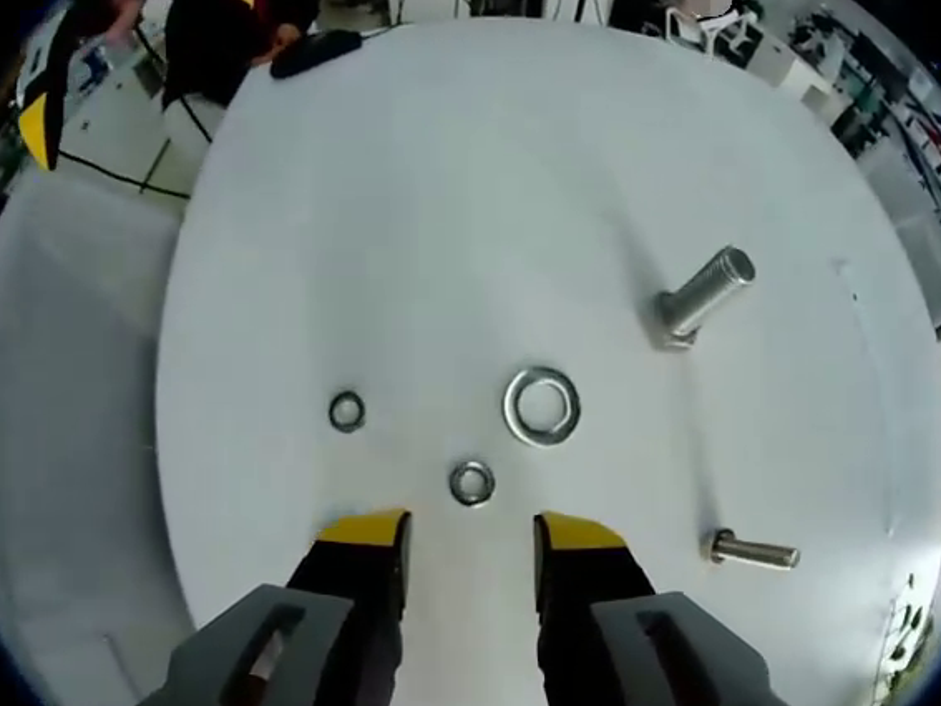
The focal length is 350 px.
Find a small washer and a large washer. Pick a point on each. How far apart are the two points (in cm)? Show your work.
Small washer: pixel (470, 482), depth ~ 14.1 cm
Large washer: pixel (545, 407), depth ~ 15.0 cm
Offset in the image plane ~ 4.5 cm
Depth offset = 15.0 - 14.1 = 0.9 cm
Distance = sqrt(offset in the image plane**2 + depth offset**2) = sqrt(4.5**2 + 0.9**2) = 4.6 cm
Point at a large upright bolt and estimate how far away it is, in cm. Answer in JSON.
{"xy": [702, 294], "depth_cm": 11.9}
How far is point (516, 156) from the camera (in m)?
0.198
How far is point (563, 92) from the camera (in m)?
0.228
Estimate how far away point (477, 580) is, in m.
0.128
